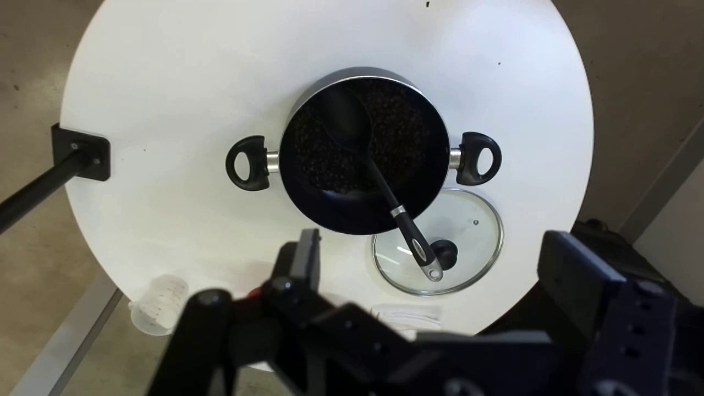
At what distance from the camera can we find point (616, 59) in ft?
4.51

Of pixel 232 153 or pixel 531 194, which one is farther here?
pixel 531 194

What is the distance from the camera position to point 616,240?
1.59 m

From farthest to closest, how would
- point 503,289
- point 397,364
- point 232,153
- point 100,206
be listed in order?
point 503,289 → point 100,206 → point 232,153 → point 397,364

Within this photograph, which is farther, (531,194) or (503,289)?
(503,289)

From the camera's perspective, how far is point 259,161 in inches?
23.12

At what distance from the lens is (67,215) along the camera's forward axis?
1601 mm

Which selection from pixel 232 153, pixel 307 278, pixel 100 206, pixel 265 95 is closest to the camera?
pixel 307 278

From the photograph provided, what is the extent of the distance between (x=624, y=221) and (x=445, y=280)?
130.5 cm

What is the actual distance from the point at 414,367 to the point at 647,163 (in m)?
1.89

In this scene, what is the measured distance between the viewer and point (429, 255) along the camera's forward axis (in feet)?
1.98

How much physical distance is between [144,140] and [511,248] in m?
0.68

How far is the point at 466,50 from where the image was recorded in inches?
23.74

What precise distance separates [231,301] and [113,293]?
1.21 meters

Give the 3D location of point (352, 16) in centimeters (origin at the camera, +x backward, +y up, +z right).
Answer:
(-57.5, 25.9, 0.1)

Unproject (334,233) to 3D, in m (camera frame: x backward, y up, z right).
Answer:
(-0.738, -0.065, -0.030)

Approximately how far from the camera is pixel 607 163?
1.57m

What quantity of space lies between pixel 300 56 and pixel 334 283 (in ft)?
1.40

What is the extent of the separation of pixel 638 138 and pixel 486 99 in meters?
1.24

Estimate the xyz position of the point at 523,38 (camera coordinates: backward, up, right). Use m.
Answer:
(-0.599, 0.238, 0.256)

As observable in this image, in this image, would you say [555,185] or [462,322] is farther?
[462,322]

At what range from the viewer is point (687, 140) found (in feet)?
5.02

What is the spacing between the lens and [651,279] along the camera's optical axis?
1.33 m
